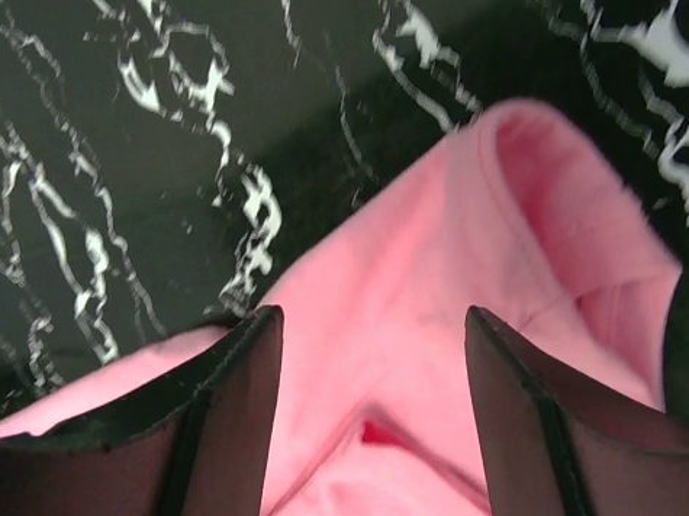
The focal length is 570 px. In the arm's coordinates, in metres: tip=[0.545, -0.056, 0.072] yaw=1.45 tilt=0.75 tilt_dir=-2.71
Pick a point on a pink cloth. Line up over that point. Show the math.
Pink cloth: pixel (512, 221)
Spot straight below the gripper: (430, 275)
Error right in the picture ≈ 0.028 m
Error up in the picture ≈ 0.023 m
Picture right, in the arm's axes = (cos(yaw), sin(yaw)) = (cos(1.45), sin(1.45)) = (0.121, 0.993)
Picture up, in the arm's axes = (-sin(yaw), cos(yaw)) = (-0.993, 0.121)
Move = error right * picture right + error up * picture up = 0.028 * (0.121, 0.993) + 0.023 * (-0.993, 0.121) = (-0.019, 0.031) m
Goal = tip + move = (0.545, -0.056) + (-0.019, 0.031) = (0.526, -0.025) m
Length of the move = sqrt((-0.019)^2 + 0.031^2) = 0.036 m
Lined up before the move (within 0.02 m)? 0.036 >= 0.02, so no
